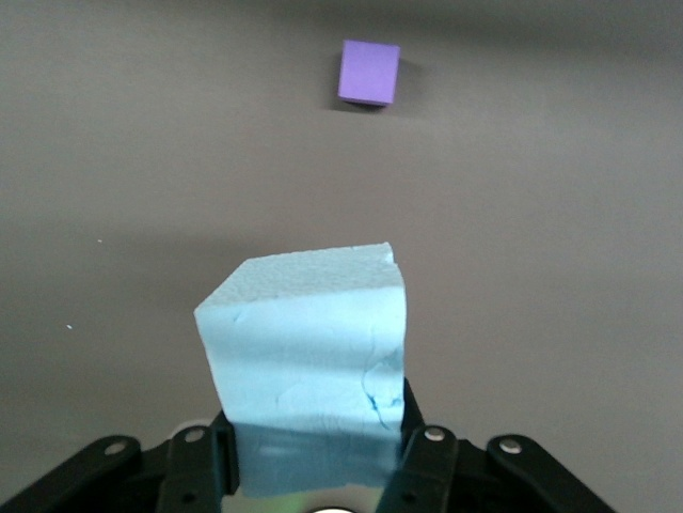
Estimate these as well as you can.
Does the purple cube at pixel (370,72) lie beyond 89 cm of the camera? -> no
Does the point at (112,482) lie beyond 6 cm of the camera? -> yes
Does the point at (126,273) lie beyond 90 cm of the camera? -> no
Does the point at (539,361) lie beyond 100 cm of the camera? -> no
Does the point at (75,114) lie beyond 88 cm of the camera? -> no
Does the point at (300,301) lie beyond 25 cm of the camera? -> no
